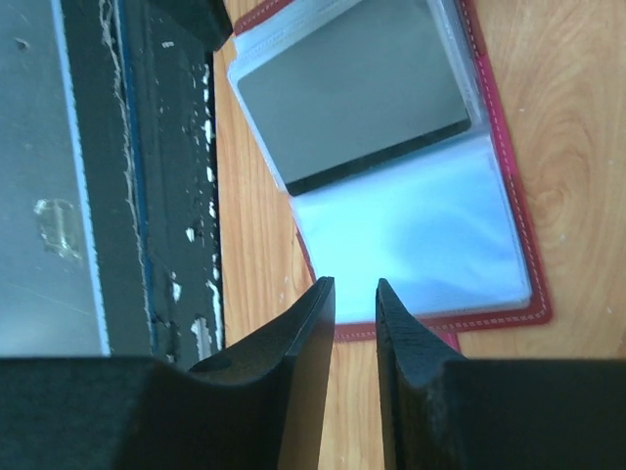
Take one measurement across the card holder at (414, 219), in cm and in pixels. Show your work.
Physical span: about 9.3 cm
Opposite edges: (288, 191), (508, 135)
Span in pixels = sqrt((508 - 288)^2 + (191 - 135)^2) = 227 px
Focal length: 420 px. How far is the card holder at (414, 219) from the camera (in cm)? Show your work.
Depth = focal length * physical span / span in pixels = 420 * 9.3 / 227 = 17.2 cm
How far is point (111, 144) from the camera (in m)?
0.26
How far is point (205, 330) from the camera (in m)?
0.26
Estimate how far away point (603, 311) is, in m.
0.15
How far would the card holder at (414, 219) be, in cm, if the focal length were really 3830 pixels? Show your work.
Depth = focal length * physical span / span in pixels = 3830 * 9.3 / 227 = 156.9 cm
